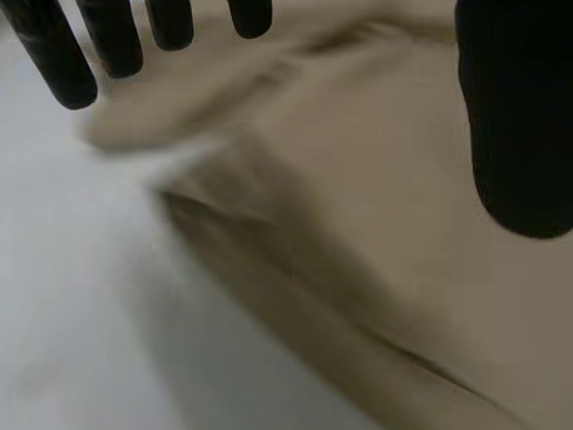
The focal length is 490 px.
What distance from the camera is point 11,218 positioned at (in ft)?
1.183

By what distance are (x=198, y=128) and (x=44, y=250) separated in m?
0.138

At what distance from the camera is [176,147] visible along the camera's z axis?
35.3 cm

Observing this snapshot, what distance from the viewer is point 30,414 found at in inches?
10.15

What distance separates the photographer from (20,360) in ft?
0.918

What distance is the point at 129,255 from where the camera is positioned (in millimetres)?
305

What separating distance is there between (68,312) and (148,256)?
0.190 feet

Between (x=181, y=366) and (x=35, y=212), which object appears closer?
(x=181, y=366)

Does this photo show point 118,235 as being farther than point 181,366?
Yes

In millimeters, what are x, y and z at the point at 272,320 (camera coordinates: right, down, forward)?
(-7, 53, 254)

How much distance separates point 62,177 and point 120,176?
5.8 centimetres

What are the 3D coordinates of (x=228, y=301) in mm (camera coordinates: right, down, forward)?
(-31, 46, 267)

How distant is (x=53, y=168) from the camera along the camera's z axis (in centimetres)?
38.3

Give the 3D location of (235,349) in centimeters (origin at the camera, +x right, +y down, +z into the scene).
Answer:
(-2.6, 6.7, 25.0)

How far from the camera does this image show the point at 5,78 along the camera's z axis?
517 mm

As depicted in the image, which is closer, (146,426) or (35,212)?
(146,426)

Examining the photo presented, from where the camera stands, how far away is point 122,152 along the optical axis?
368mm

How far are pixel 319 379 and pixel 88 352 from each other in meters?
0.131

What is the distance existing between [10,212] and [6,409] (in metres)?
0.160

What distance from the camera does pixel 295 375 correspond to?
235 millimetres
